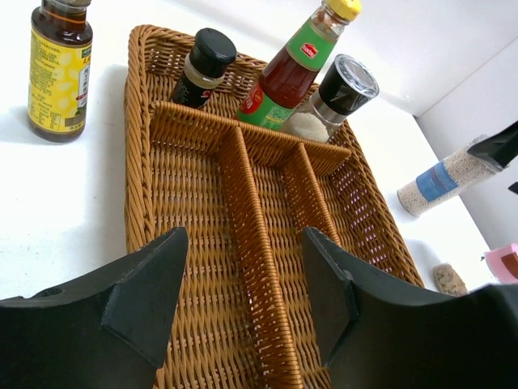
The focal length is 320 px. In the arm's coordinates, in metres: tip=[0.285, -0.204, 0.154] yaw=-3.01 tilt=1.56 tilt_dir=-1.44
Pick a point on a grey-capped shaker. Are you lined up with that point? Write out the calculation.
Grey-capped shaker: pixel (332, 100)
Where the gripper would land if lowered vertically: (157, 316)
Gap right in the image ≈ 0.118 m
Gap up in the image ≈ 0.224 m
Image right, in the arm's axes = (cos(yaw), sin(yaw)) = (cos(-3.01), sin(-3.01)) = (-0.991, -0.131)
Image up, in the arm's axes = (-sin(yaw), cos(yaw)) = (0.131, -0.991)
Move = gap right · image right + gap up · image up = 0.118 · (-0.991, -0.131) + 0.224 · (0.131, -0.991) = (-0.088, -0.237) m
New position = tip + move = (0.285, -0.204) + (-0.088, -0.237) = (0.197, -0.441) m
Distance to move = √((-0.088)² + (-0.237)²) = 0.253 m
Lined up (within 0.02 m)? 0.253 ≥ 0.02, so no
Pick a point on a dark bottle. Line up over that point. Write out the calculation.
Dark bottle: pixel (201, 72)
Where the gripper would land if lowered vertically: (157, 316)
Gap right in the image ≈ -0.025 m (as if seen from straight overhead; perspective puts the point's pixel right of the landing spot)
Gap up in the image ≈ 0.196 m
Image right, in the arm's axes = (cos(yaw), sin(yaw)) = (cos(-3.01), sin(-3.01)) = (-0.991, -0.131)
Image up, in the arm's axes = (-sin(yaw), cos(yaw)) = (0.131, -0.991)
Move = gap right · image right + gap up · image up = -0.025 · (-0.991, -0.131) + 0.196 · (0.131, -0.991) = (0.050, -0.191) m
New position = tip + move = (0.285, -0.204) + (0.050, -0.191) = (0.335, -0.395) m
Distance to move = √(0.050² + (-0.191)²) = 0.197 m
Lined up before the move (within 0.02 m)? 0.197 ≥ 0.02, so no
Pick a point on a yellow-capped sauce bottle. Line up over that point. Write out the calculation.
Yellow-capped sauce bottle: pixel (295, 68)
Where the gripper would land if lowered vertically: (157, 316)
Gap right in the image ≈ 0.052 m
Gap up in the image ≈ 0.204 m
Image right, in the arm's axes = (cos(yaw), sin(yaw)) = (cos(-3.01), sin(-3.01)) = (-0.991, -0.131)
Image up, in the arm's axes = (-sin(yaw), cos(yaw)) = (0.131, -0.991)
Move = gap right · image right + gap up · image up = 0.052 · (-0.991, -0.131) + 0.204 · (0.131, -0.991) = (-0.025, -0.209) m
New position = tip + move = (0.285, -0.204) + (-0.025, -0.209) = (0.260, -0.413) m
Distance to move = √((-0.025)² + (-0.209)²) = 0.210 m
Lined up before the move (within 0.02 m)? 0.210 ≥ 0.02, so no
